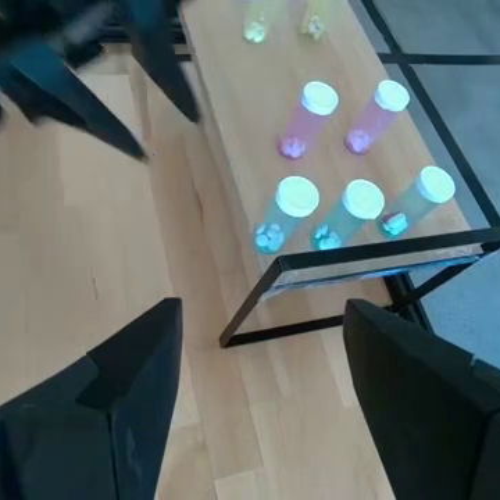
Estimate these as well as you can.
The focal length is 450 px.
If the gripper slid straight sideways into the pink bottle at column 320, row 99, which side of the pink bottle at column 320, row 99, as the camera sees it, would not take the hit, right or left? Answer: right
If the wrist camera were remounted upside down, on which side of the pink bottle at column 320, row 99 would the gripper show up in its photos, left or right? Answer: right
